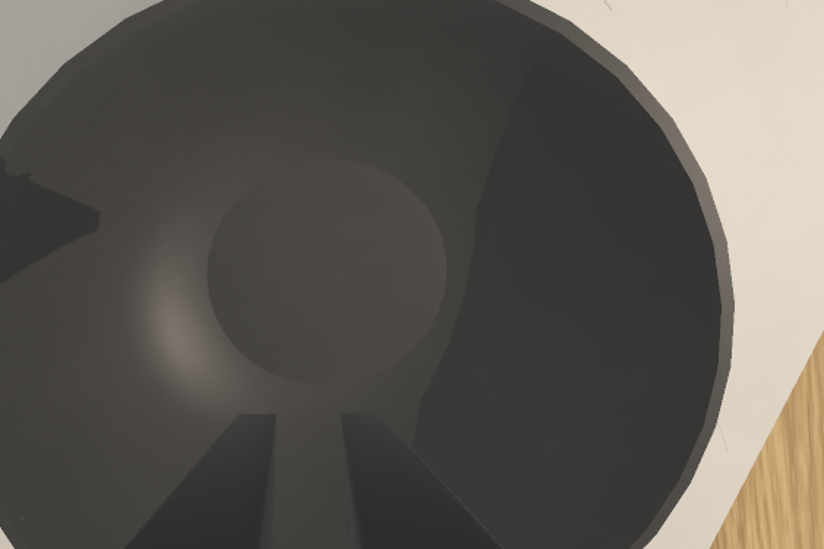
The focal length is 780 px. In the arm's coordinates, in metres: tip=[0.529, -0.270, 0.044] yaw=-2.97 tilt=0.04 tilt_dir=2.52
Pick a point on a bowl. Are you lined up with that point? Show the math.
Bowl: at (340, 264)
Going straight down, the gripper lands at: (296, 250)
Offset right in the image: about 0.012 m
Offset up in the image: about -0.004 m
Image right, in the arm's axes = (cos(yaw), sin(yaw)) = (cos(-2.97), sin(-2.97)) = (-0.985, -0.171)
Image up, in the arm's axes = (-sin(yaw), cos(yaw)) = (0.171, -0.985)
Move = offset right * image right + offset up * image up = 0.012 * (-0.985, -0.171) + (-0.004) * (0.171, -0.985) = (-0.013, 0.002) m
New position = tip + move = (0.529, -0.270) + (-0.013, 0.002) = (0.516, -0.268) m
Distance to move = sqrt((-0.013)^2 + 0.002^2) = 0.013 m
Lined up (within 0.02 m)? 0.013 < 0.02, so yes
